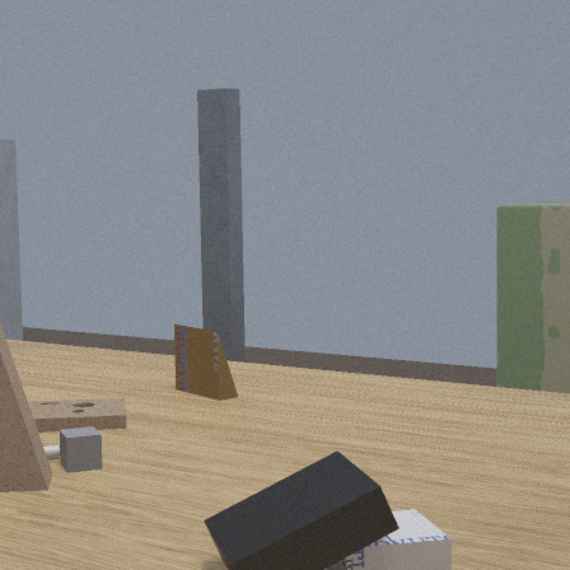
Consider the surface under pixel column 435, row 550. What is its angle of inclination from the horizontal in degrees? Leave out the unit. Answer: 90
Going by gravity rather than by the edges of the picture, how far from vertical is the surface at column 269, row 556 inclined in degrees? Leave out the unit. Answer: 0
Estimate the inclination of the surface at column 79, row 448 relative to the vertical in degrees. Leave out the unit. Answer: 0
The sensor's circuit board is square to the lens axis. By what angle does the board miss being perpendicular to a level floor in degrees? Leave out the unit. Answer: 6
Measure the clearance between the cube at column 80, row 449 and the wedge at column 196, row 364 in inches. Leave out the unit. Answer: 8.9
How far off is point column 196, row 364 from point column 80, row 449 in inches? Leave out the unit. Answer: 10.9
